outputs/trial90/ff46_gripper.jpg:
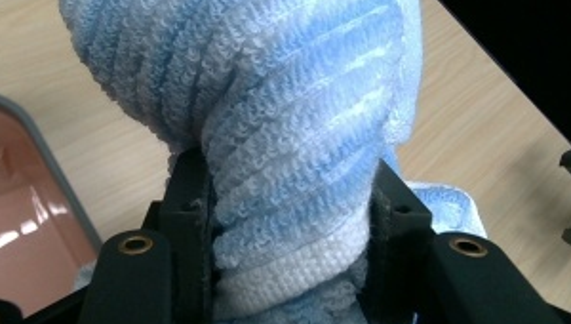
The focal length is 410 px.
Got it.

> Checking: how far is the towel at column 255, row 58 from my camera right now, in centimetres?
I'd say 7.0 cm.
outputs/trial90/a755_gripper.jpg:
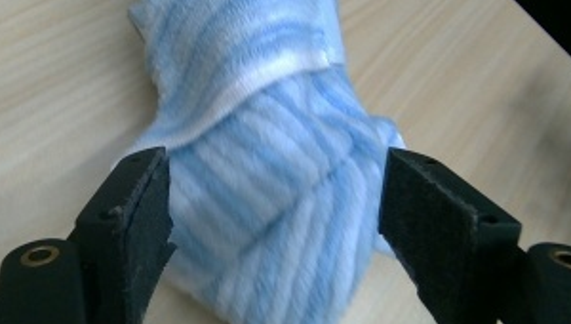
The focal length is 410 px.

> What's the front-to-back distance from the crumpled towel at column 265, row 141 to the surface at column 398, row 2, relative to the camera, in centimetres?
Depth difference is 16.6 cm.
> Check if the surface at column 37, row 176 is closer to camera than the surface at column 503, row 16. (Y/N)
Y
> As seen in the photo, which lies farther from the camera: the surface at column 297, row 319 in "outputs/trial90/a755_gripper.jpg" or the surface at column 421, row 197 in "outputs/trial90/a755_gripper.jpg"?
The farther one is the surface at column 297, row 319 in "outputs/trial90/a755_gripper.jpg".
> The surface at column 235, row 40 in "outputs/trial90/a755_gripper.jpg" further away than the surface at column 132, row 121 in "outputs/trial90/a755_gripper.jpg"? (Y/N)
N
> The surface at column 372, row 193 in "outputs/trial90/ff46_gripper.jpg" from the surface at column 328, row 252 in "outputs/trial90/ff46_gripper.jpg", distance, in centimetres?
roughly 1.6 cm
